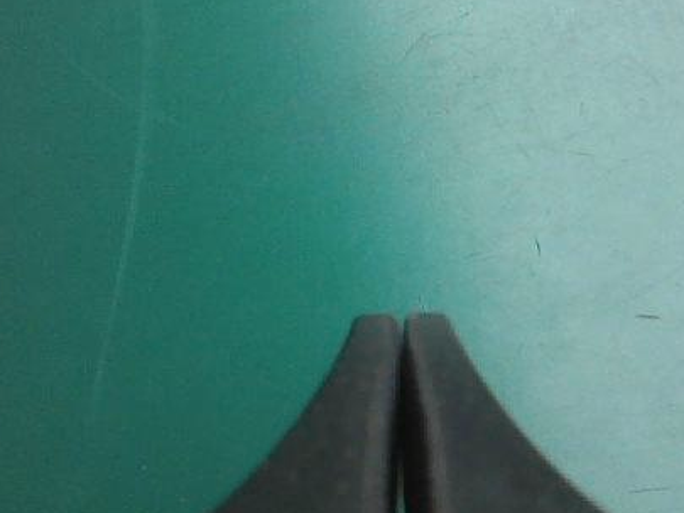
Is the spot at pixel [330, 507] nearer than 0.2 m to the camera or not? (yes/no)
yes

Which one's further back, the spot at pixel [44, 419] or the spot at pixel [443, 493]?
Comparing how far the spot at pixel [44, 419] and the spot at pixel [443, 493] are from the camera, the farther is the spot at pixel [44, 419].

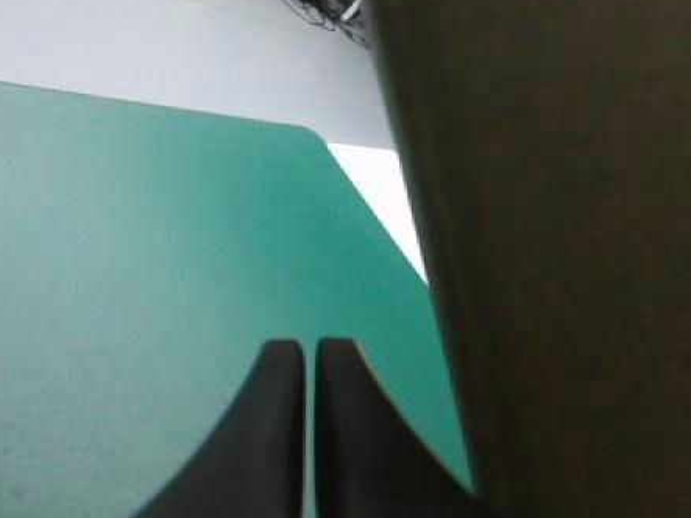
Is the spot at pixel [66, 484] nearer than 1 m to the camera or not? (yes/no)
yes

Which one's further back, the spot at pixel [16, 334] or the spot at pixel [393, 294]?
Comparing how far the spot at pixel [16, 334] and the spot at pixel [393, 294] are from the camera, the farther is the spot at pixel [393, 294].

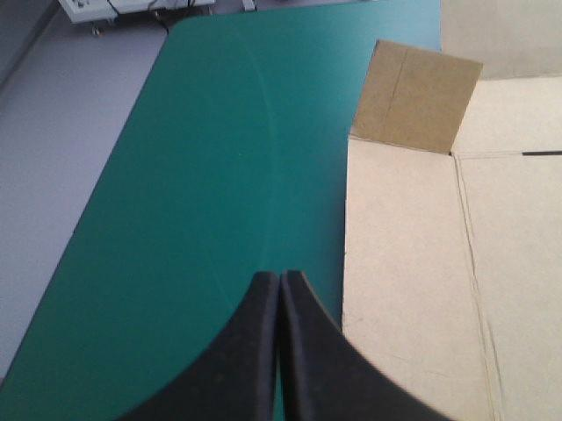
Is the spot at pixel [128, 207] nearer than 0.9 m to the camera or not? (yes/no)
yes

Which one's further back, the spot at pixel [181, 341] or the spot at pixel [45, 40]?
Comparing how far the spot at pixel [181, 341] and the spot at pixel [45, 40] are from the camera, the farther is the spot at pixel [45, 40].

